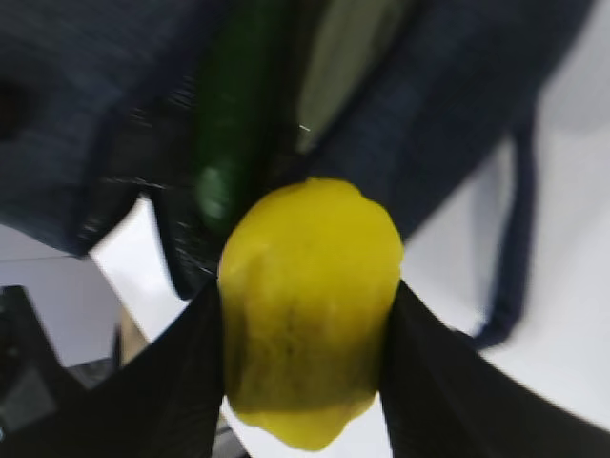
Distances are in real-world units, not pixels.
<question>Calculate the distance from the spot at pixel 565,97 to the spot at pixel 559,124.</question>
<answer>About 0.5 inches.</answer>
<question>how far away is the lemon from the camera in this shot
If it isn't there, say "not visible".</question>
<answer>About 4.0 inches.</answer>
<question>is the spot at pixel 497,401 behind the spot at pixel 260,319 depth-wise
Write 1 for yes and 0 for no.</question>
<answer>0</answer>
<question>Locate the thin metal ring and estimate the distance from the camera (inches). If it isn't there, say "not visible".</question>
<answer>not visible</answer>
